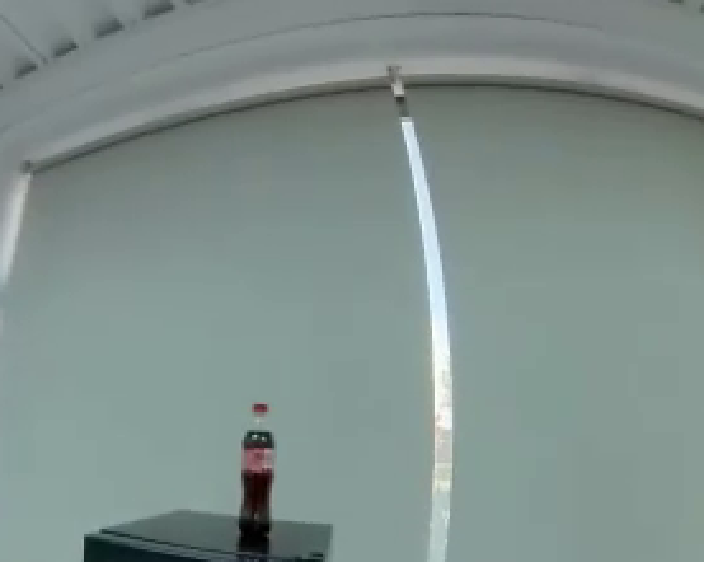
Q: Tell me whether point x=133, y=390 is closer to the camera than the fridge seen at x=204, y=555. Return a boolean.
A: false
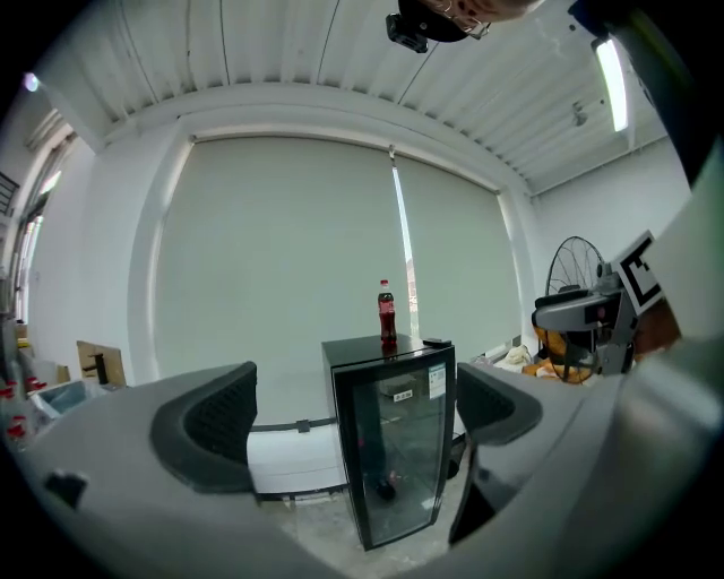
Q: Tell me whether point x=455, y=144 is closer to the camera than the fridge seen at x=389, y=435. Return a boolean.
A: false
